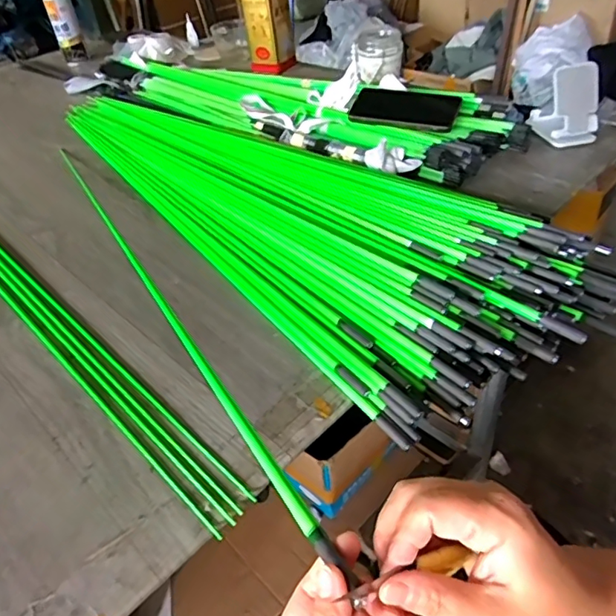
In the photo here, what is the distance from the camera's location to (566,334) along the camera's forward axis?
1.341 feet

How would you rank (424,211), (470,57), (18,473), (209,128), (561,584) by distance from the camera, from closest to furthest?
(561,584) < (18,473) < (424,211) < (209,128) < (470,57)

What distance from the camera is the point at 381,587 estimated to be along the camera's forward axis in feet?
0.764

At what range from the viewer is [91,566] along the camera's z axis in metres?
0.355

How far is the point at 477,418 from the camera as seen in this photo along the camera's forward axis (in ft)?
3.357

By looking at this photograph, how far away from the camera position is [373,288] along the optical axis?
0.492m

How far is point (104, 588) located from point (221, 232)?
0.408 meters

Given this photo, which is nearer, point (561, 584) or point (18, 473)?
point (561, 584)

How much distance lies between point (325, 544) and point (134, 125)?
88.2 centimetres

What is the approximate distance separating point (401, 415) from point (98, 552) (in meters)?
0.245

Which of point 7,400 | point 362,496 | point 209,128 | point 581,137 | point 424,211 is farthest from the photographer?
point 362,496

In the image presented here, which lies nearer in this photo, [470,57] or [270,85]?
[270,85]

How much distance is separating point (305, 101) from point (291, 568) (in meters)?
0.854

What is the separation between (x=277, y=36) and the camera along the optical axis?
1.094 m

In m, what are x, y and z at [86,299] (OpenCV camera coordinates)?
(-0.254, -0.010, 0.587)

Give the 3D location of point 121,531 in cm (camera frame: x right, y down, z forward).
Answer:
(-13.6, 16.3, 37.3)

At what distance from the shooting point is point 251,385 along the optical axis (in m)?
0.466

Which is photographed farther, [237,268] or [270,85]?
[270,85]

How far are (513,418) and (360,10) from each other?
73.05 inches

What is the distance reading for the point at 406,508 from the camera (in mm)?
248

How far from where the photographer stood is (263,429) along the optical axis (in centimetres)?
42.5

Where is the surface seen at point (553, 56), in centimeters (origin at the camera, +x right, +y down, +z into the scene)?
(86.3, -88.3, 176.7)

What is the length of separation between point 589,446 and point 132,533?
3.821 feet
